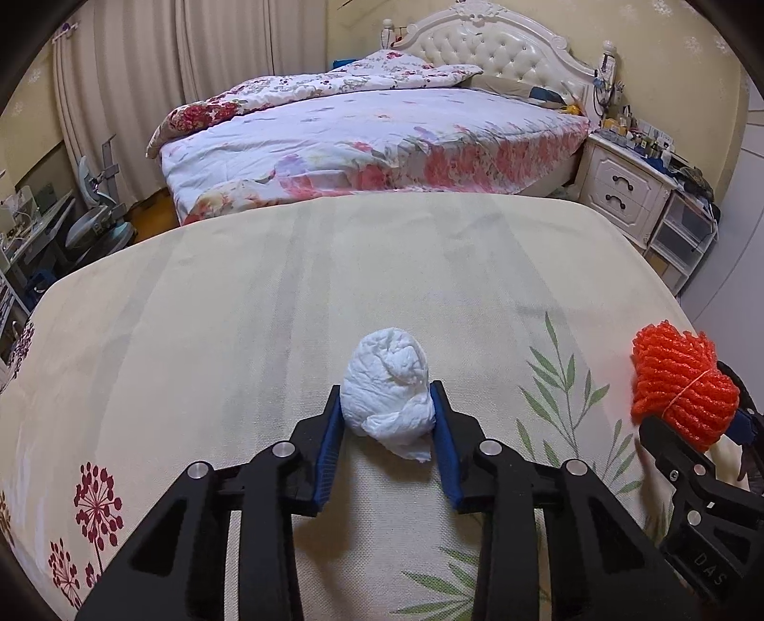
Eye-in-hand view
Out of the white nightstand located at <616, 182> and the white tissue wad located at <386, 400>, the one further from the camera is the white nightstand.
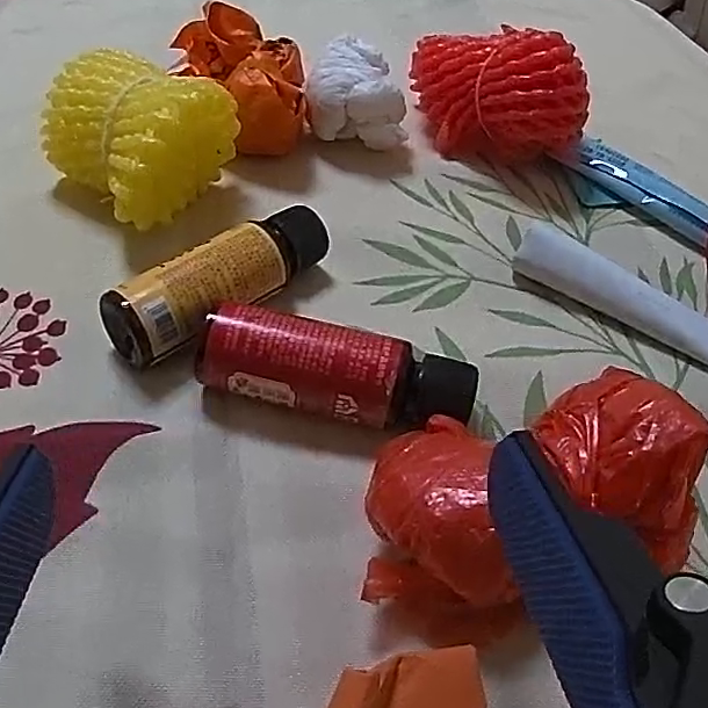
Out of the white paper roll located at <560, 262> and the red bottle located at <340, 373>, the one further from the camera is the white paper roll.
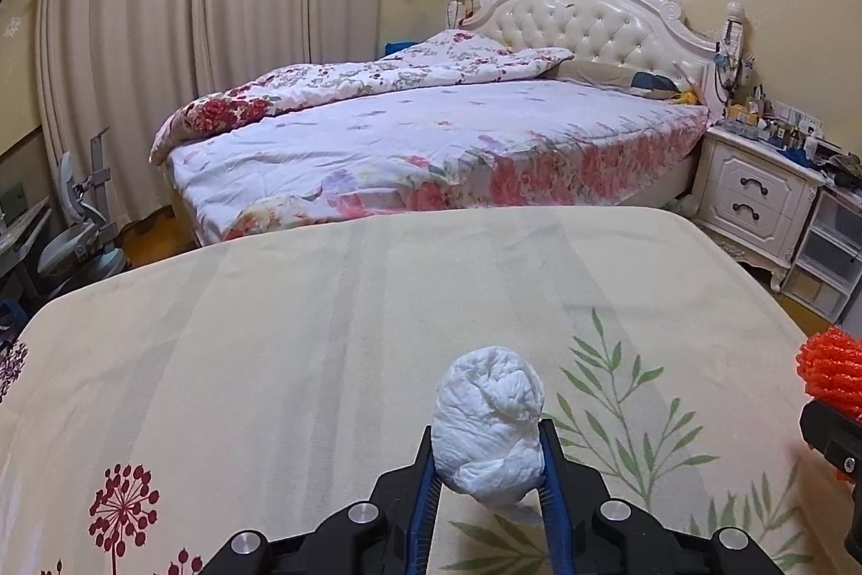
Out of the white tissue wad located at <487, 451> and the white nightstand located at <757, 198>, the one further from the camera is the white nightstand.
